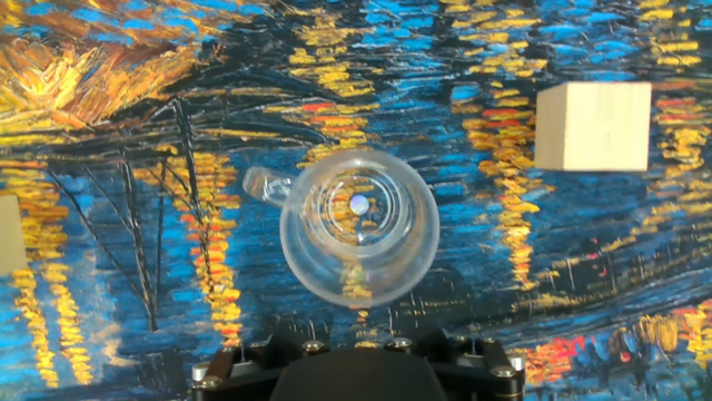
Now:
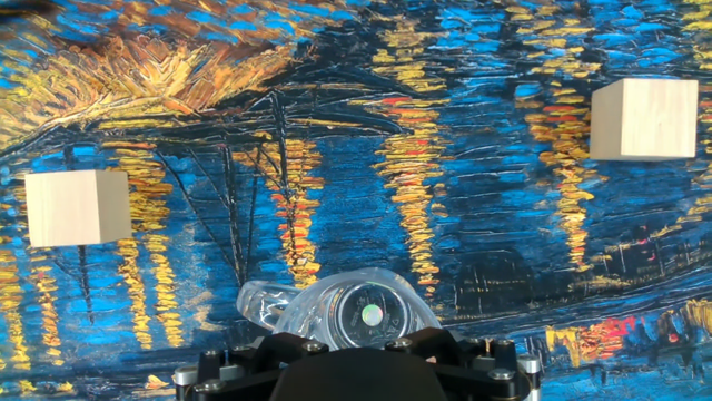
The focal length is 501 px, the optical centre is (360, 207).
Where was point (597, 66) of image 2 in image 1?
[544, 63]
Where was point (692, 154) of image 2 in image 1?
[644, 164]
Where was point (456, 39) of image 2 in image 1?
[384, 35]
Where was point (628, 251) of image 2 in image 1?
[577, 266]
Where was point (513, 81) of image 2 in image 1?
[449, 83]
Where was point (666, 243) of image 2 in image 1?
[619, 256]
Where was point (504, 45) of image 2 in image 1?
[438, 41]
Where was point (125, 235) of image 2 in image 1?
[20, 265]
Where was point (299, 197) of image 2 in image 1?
[213, 218]
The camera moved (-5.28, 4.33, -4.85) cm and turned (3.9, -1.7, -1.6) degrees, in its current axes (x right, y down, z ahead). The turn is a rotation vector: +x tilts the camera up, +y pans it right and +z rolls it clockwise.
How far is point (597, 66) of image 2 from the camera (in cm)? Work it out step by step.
Match in image 1: (544, 63)
Lens distortion: small
Without the rotation = (544, 63) rotated by (-3.9, 1.7, 1.6) degrees = (561, 103)
Parallax in y = 103 - 66 = 37 px
Pixels from centre = 103 - 207 = -104 px
Depth = (focal length * move down - pixels from centre * move ahead) / parallax = (501 * 4.33 - (-104) * (-4.85)) / 37 = (2169.33 - 504.4) / 37 = 1664.93 / 37 = 45.0 cm
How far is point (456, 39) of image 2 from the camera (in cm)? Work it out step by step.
Match in image 1: (384, 35)
Lens distortion: small
Without the rotation = (384, 35) rotated by (-3.9, 1.7, 1.6) degrees = (403, 73)
Parallax in x = 403 - 456 = -53 px
Pixels from centre = 403 - 360 = 43 px
Depth = (focal length * move right - pixels from centre * move ahead) / parallax = (501 * (-5.28) - 43 * (-4.85)) / (-53) = (-2645.28 - (-208.55)) / (-53) = -2436.73 / (-53) = 46.0 cm
